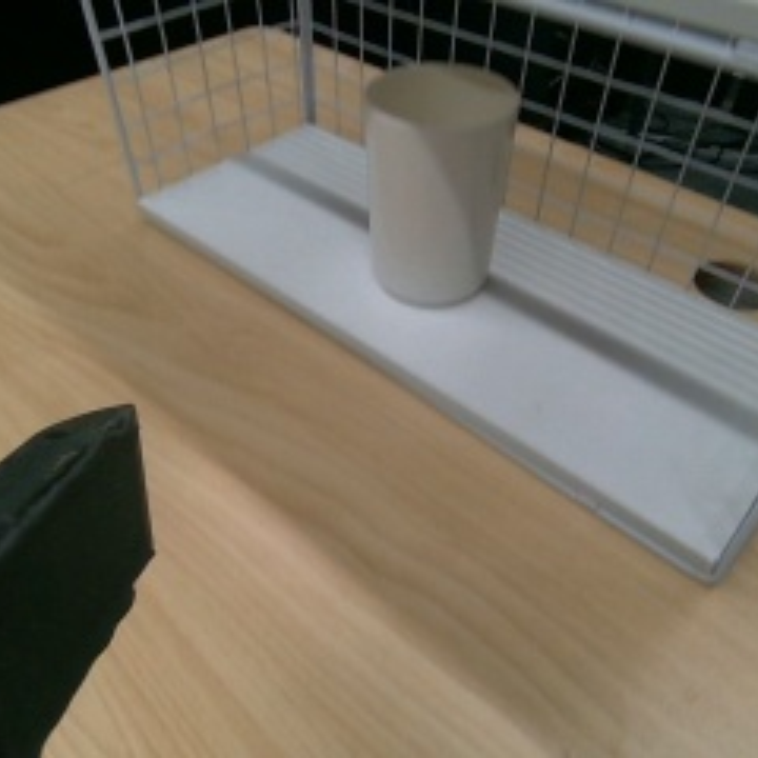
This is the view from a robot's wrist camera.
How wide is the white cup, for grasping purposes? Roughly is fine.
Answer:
66 millimetres
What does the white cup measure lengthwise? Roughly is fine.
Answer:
119 millimetres
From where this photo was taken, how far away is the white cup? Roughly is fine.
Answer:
345 millimetres
